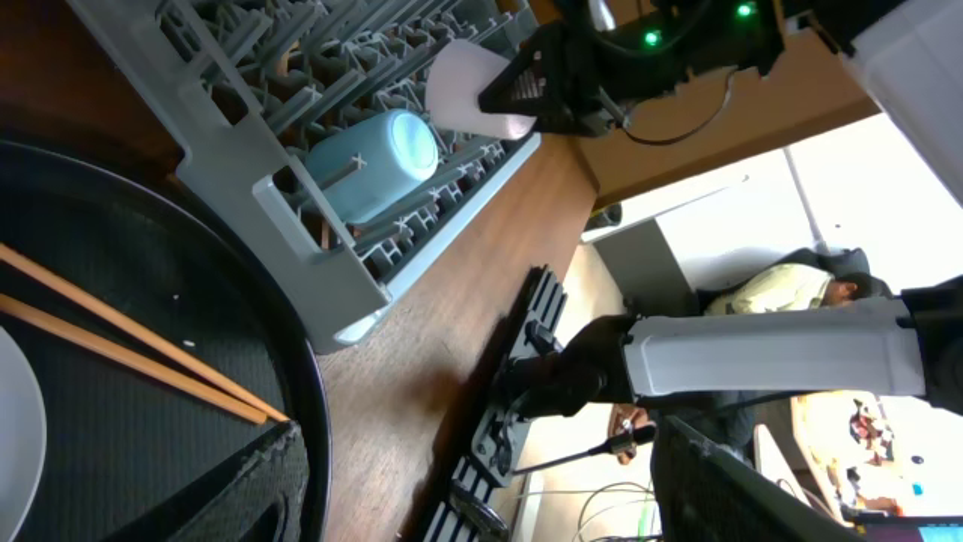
Q: Can you tell how far the plate near 27,446 is from the camera? [millimetres] Digits only.
A: 233
Q: how far should the hand go to the side and up or down to be in front of the plate near 27,446
[millimetres]
A: left: 218; down: 106
